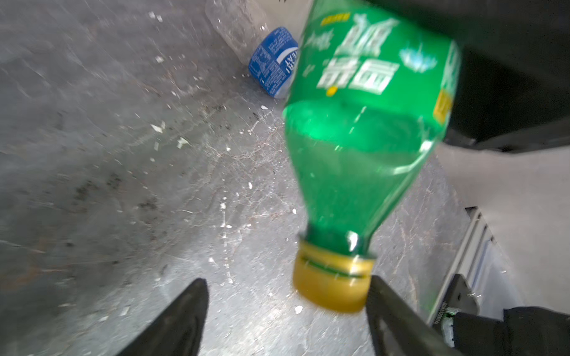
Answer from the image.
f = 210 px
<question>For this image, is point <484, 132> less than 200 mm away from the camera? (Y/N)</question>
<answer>Y.</answer>
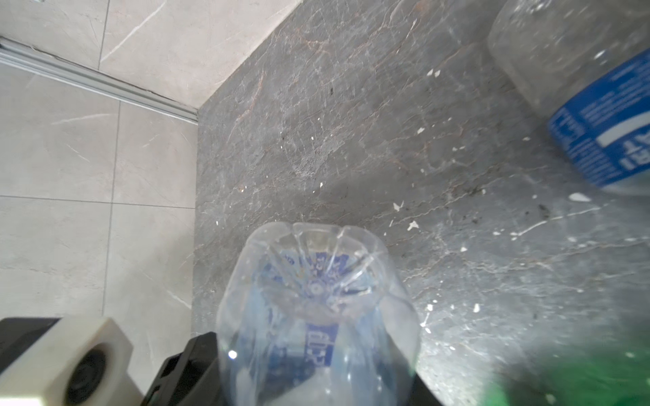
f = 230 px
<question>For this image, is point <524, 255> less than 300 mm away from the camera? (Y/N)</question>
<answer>Y.</answer>
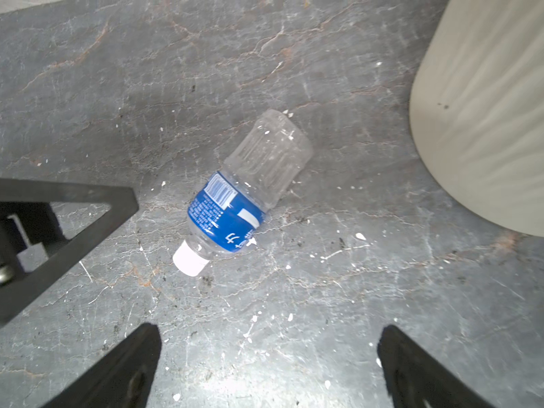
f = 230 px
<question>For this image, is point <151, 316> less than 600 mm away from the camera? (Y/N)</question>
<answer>Y.</answer>
